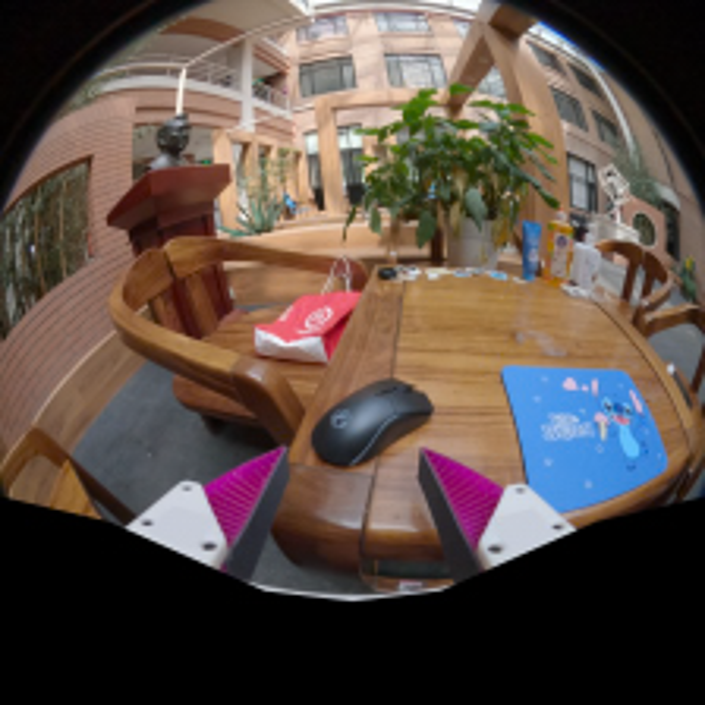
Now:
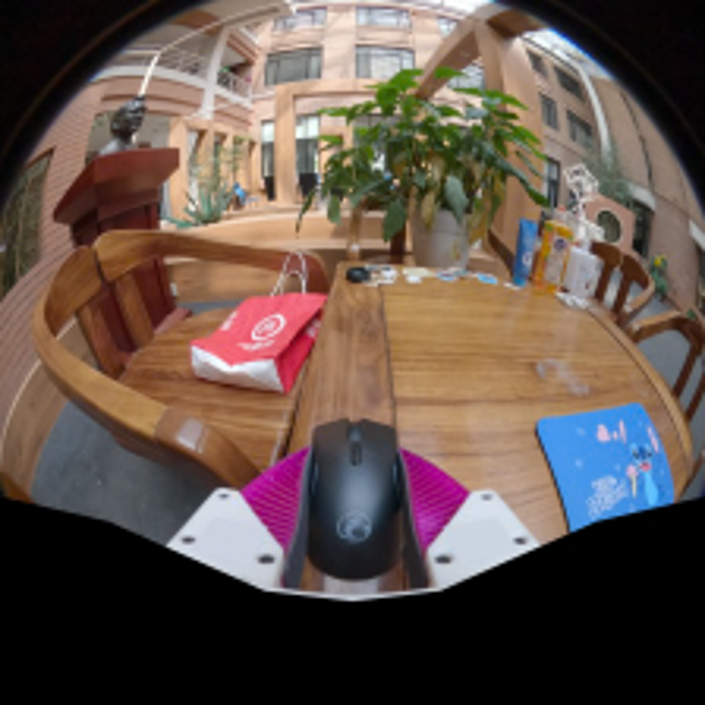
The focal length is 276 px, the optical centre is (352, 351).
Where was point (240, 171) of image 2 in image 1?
[288, 182]
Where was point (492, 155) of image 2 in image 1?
[506, 165]
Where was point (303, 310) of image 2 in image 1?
[346, 303]
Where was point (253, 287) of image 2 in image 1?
[304, 290]
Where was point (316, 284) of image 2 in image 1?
[357, 284]
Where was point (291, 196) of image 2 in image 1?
[339, 206]
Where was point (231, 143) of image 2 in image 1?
[276, 155]
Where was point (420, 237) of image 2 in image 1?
[451, 244]
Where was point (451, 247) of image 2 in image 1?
[479, 251]
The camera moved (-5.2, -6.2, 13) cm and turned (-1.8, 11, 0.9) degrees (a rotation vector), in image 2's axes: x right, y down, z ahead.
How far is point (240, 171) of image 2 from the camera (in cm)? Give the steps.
Match in image 1: (288, 182)
Lens distortion: too large to triangulate
Depth ≈ 513.9 cm
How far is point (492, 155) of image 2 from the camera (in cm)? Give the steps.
Match in image 1: (506, 165)
Lens distortion: too large to triangulate
Depth ≈ 62.1 cm
